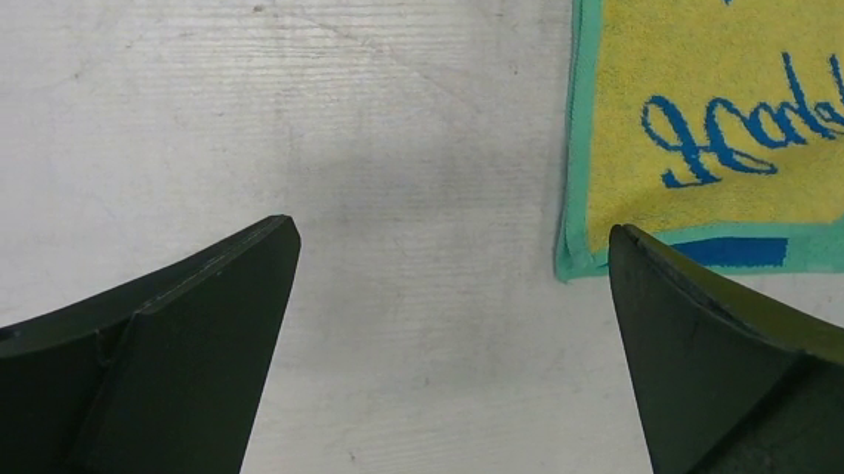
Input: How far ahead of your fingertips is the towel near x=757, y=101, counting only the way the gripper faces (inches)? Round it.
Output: approximately 5 inches
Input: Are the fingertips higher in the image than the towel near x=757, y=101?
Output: no
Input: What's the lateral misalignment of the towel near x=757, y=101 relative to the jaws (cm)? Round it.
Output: right: 14 centimeters
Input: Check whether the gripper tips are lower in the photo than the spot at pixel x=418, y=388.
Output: no
